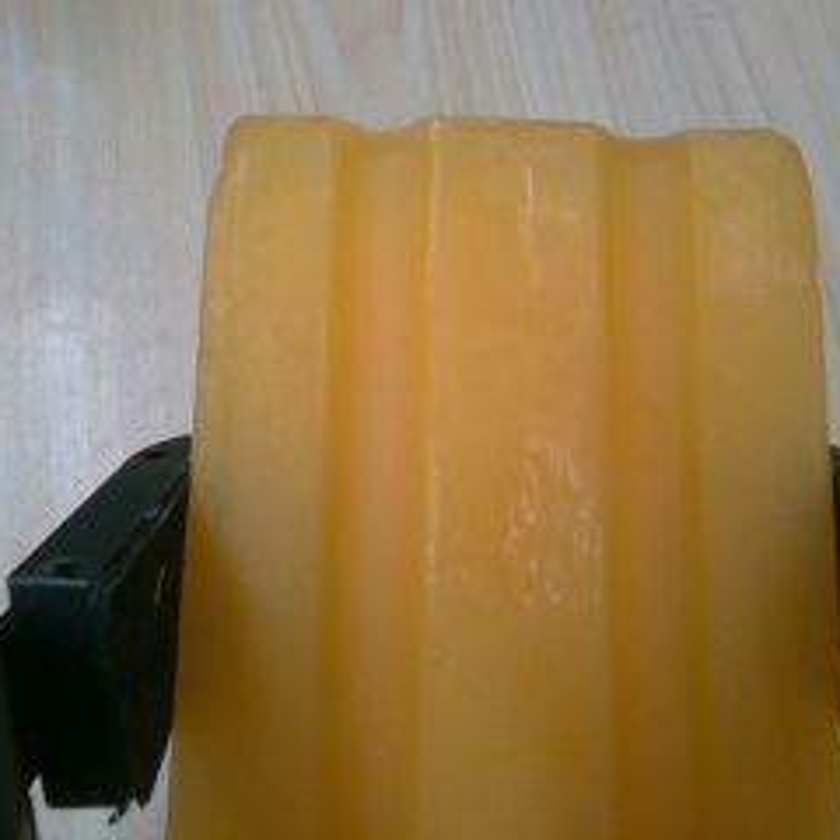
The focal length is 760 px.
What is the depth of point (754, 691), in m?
0.074
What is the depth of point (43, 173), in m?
0.231
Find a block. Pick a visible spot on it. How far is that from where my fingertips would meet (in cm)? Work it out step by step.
Where the fingertips would meet: at (478, 463), depth ≈ 11.2 cm
Block: at (502, 439), depth ≈ 7.6 cm
Forward = object depth - fingertip depth = 7.6 - 11.2 = -3.6 cm
Right of the fingertips ≈ 0.0 cm
Down from the fingertips ≈ -0.5 cm
Total distance = √(forward² + right² + down²) = √((-3.6)² + 0.0² + (-0.5)²) = 3.6 cm
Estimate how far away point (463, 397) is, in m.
0.077
